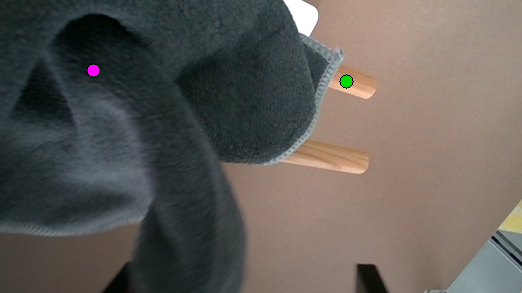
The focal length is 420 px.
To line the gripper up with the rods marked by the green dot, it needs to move 5.0 cm right.
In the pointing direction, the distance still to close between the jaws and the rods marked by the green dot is 9.0 cm.
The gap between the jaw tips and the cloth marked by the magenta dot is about 10.2 cm.
